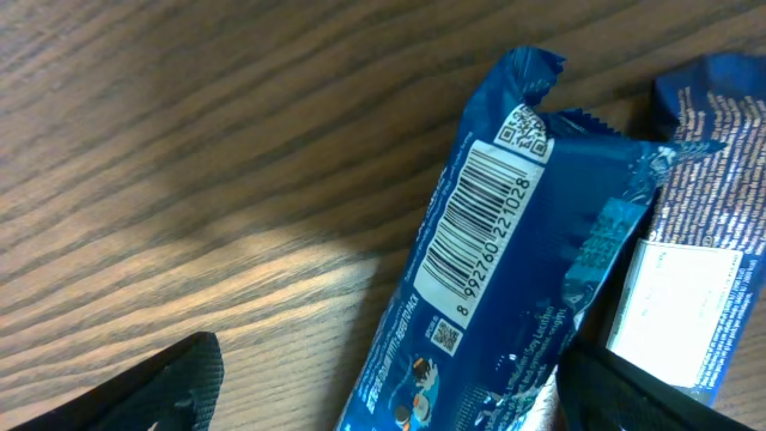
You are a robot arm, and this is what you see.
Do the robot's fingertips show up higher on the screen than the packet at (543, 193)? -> no
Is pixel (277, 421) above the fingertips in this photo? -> no
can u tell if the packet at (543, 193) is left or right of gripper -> right
